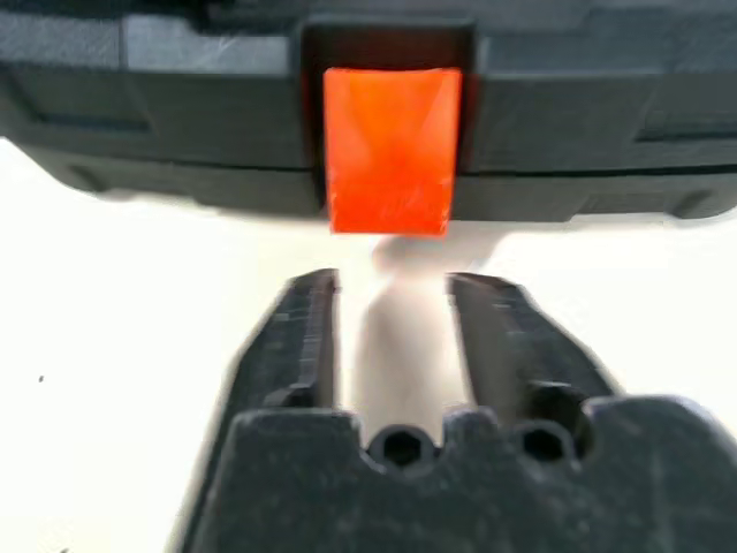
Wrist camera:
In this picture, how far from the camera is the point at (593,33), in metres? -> 0.086 metres.
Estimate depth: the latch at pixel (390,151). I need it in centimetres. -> 9.1 centimetres.
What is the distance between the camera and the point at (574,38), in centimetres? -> 8.6 centimetres.
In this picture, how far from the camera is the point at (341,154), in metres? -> 0.092 metres.
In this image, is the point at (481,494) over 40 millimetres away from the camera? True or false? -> True.
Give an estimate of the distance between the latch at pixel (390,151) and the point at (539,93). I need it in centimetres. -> 3.1 centimetres.
